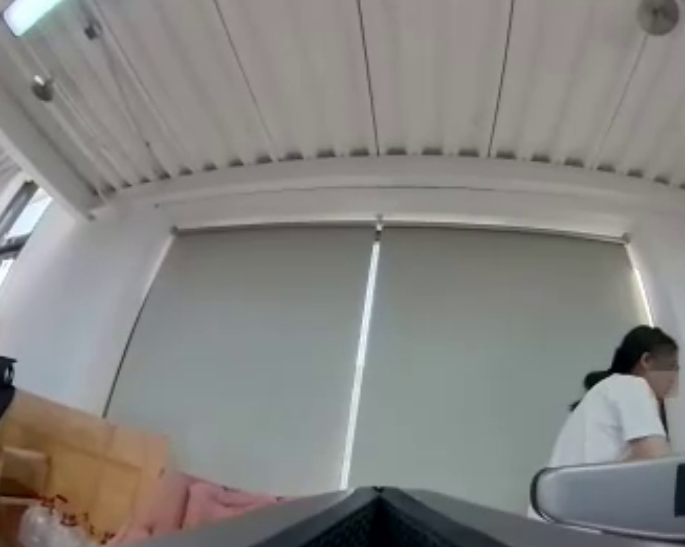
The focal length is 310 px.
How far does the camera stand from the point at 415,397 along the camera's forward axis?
4.647ft

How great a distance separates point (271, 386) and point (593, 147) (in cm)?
239.8

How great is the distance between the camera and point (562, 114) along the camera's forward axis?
1.522 metres

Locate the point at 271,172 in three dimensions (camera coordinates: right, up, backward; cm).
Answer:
(-49.5, 70.6, -220.7)

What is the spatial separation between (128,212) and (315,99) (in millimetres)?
1895

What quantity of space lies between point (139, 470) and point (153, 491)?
1.448 feet

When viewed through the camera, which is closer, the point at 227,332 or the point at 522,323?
the point at 522,323

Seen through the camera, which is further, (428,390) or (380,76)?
(380,76)

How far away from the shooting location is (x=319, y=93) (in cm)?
178.7

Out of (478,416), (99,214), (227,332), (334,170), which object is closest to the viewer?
(478,416)

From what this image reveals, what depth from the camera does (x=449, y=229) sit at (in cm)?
197.4

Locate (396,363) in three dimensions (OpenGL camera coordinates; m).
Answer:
(0.275, -0.456, -1.539)

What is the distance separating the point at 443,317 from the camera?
5.357 feet

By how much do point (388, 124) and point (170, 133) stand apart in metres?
1.523

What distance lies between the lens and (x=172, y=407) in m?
1.654

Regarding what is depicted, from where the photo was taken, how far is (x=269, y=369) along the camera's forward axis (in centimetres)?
166.6

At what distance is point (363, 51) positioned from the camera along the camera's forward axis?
1.544 m

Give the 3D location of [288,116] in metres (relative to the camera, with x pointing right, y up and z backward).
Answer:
(-0.347, 0.991, -1.948)

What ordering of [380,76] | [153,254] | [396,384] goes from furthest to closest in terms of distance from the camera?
1. [153,254]
2. [380,76]
3. [396,384]

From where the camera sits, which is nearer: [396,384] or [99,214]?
[396,384]

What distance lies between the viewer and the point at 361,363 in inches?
62.11

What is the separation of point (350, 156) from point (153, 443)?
204.5 cm

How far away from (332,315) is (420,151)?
118.5cm
